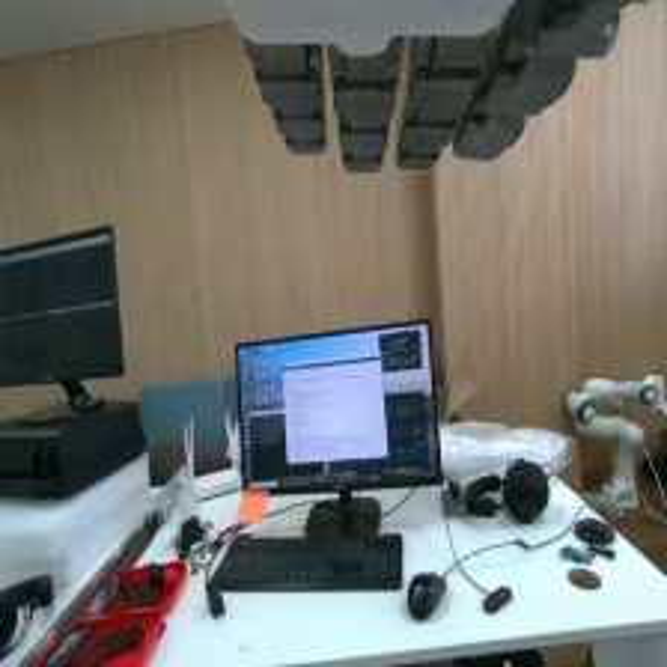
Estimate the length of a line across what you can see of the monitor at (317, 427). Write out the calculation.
True size ≈ 53.4 cm
Edges: (241, 435), (437, 417)
Apparent size = √((437 − 241)² + (435 − 417)²) = 197 px
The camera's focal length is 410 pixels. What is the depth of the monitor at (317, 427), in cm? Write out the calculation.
Depth = focal length × true size / apparent size = 410 × 53.4 / 197 = 111.1 cm
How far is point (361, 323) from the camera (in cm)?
278.2
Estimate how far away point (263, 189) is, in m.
2.75
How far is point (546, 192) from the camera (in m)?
2.49
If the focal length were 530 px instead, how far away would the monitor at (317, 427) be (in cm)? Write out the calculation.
Depth = focal length × true size / apparent size = 530 × 53.4 / 197 = 143.7 cm
